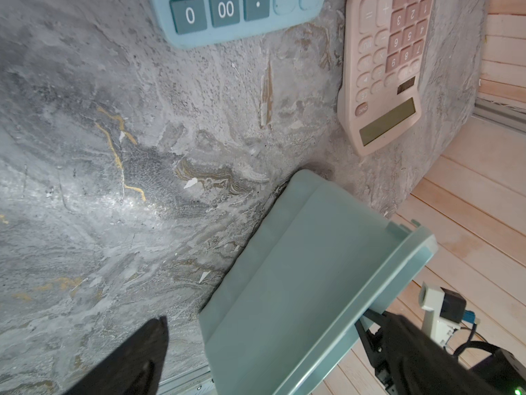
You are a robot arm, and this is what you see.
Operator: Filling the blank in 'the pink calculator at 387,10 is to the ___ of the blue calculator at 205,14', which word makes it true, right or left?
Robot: right
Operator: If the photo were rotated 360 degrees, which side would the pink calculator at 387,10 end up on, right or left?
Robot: right
